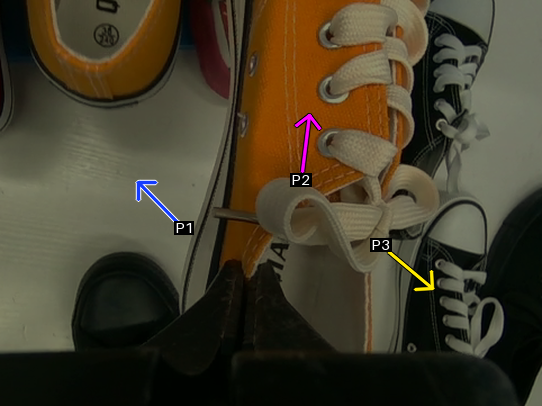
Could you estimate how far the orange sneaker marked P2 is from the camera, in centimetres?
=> 13.2
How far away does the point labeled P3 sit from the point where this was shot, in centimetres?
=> 40.0
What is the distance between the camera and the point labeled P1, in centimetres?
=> 36.6
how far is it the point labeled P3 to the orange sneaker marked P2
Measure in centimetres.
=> 31.8
